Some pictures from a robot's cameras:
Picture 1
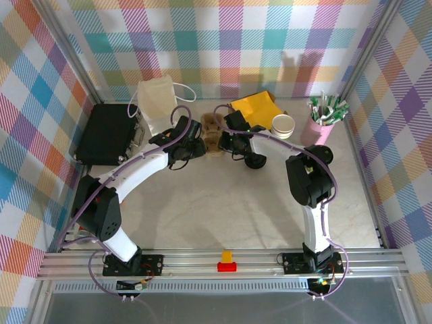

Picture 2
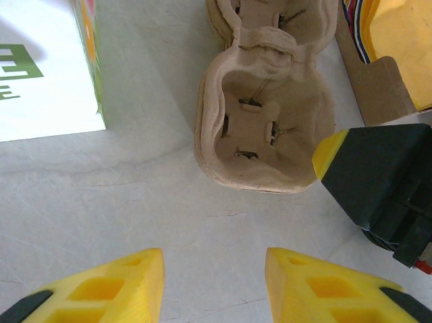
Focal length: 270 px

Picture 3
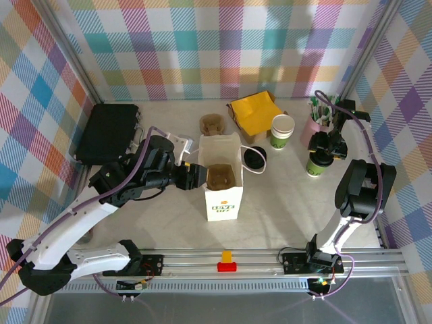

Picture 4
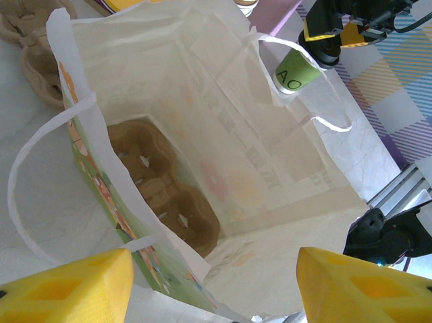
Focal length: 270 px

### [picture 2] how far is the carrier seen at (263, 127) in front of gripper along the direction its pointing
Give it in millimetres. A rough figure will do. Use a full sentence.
The approach depth from the fingertips to the carrier seen at (263, 127) is about 164 mm.

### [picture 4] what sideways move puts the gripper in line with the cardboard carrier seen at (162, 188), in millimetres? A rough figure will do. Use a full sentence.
In the left-right direction, the cardboard carrier seen at (162, 188) is displaced from the claw by 67 mm left.

